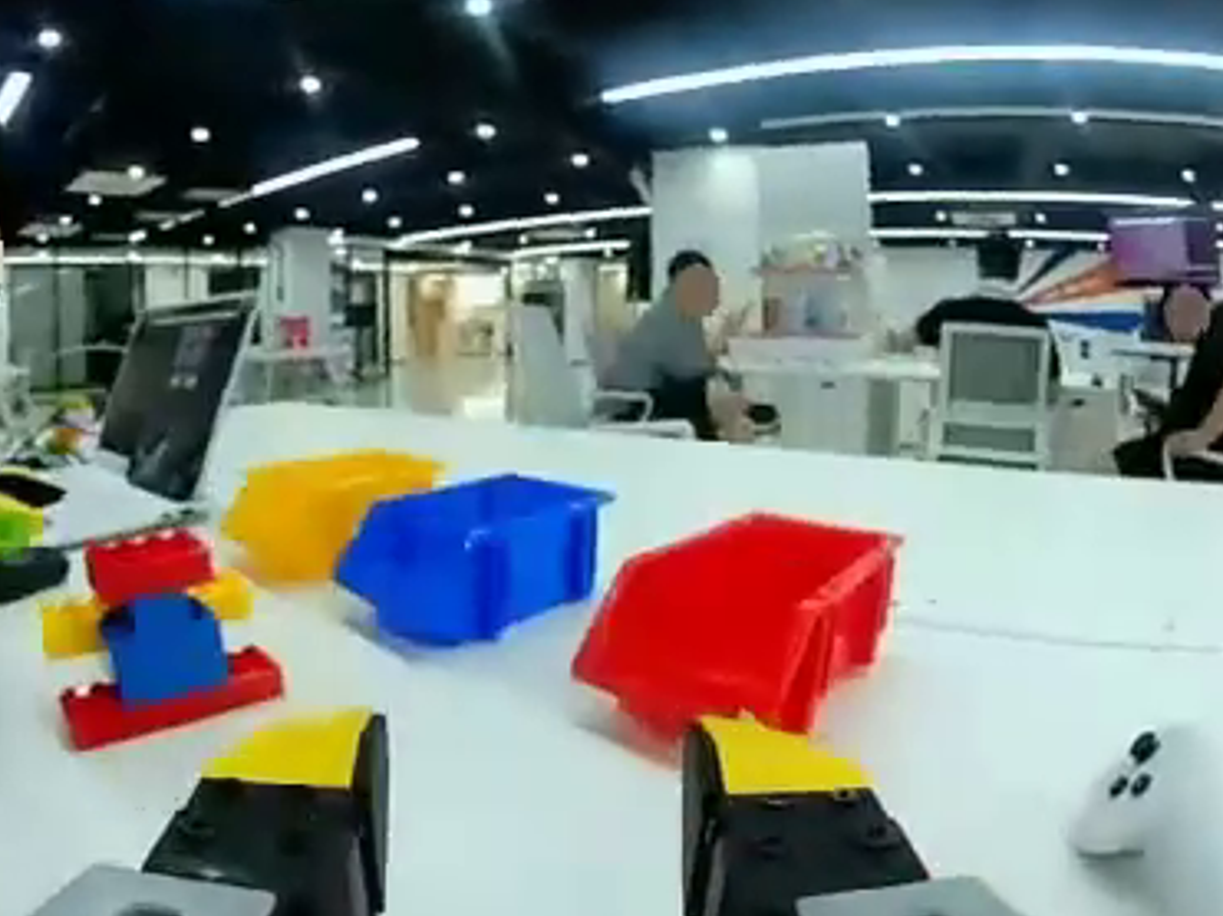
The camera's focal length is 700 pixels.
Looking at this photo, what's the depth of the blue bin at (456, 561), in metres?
Its depth is about 0.413 metres.

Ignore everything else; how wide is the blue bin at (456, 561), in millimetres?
About 177 millimetres across.

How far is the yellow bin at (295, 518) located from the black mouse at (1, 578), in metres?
The distance is about 0.257 metres.

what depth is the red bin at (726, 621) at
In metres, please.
Close to 0.405 metres.

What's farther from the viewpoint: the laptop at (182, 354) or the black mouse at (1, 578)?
The laptop.

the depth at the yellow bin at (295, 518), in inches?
20.5 inches, roughly.

